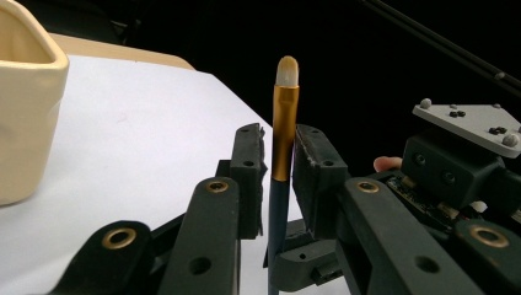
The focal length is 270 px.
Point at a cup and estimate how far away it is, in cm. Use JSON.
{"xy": [26, 150], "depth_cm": 15.4}
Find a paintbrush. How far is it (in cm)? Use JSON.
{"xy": [286, 81], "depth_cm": 8.8}
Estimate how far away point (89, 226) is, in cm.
19.5
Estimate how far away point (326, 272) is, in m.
0.132
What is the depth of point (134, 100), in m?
0.350
